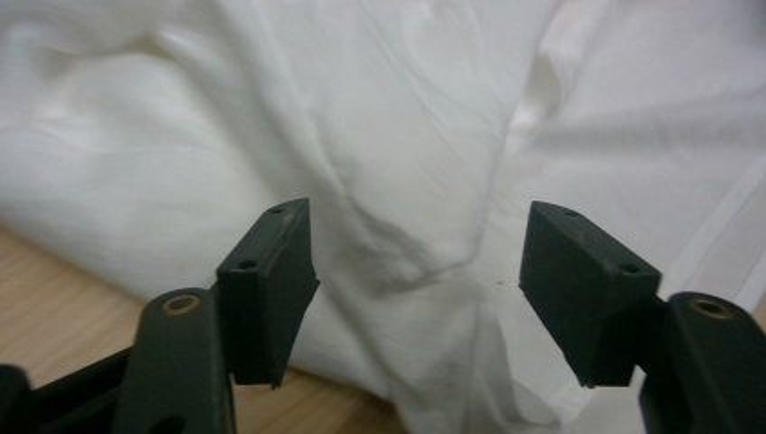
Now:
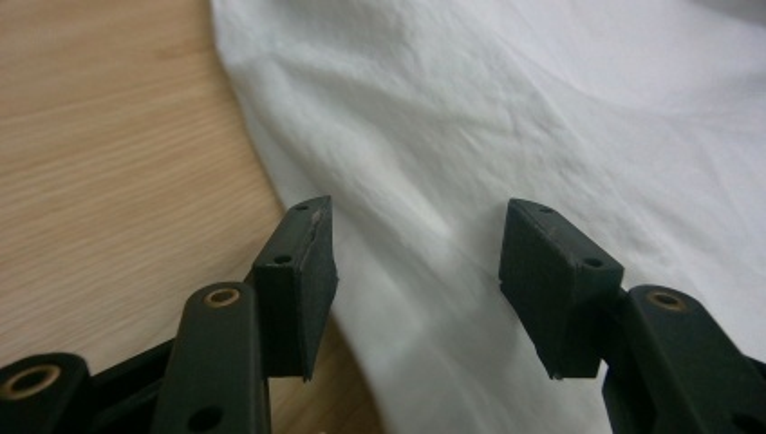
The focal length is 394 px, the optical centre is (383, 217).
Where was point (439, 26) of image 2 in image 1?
out of view
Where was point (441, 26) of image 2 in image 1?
out of view
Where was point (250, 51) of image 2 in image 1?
out of view
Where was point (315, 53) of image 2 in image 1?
out of view
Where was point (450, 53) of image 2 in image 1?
out of view
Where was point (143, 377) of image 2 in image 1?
on the gripper
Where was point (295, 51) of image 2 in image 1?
out of view
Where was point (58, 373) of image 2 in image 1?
on the gripper
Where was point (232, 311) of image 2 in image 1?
on the gripper
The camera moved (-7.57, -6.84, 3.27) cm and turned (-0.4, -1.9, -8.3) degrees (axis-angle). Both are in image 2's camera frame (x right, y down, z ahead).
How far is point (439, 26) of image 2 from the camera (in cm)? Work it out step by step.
Same point in image 1: out of view, so can't triangulate
Depth by eye ≈ 16.1 cm
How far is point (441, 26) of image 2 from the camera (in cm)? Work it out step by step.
Same point in image 1: out of view, so can't triangulate
Depth by eye ≈ 16.1 cm
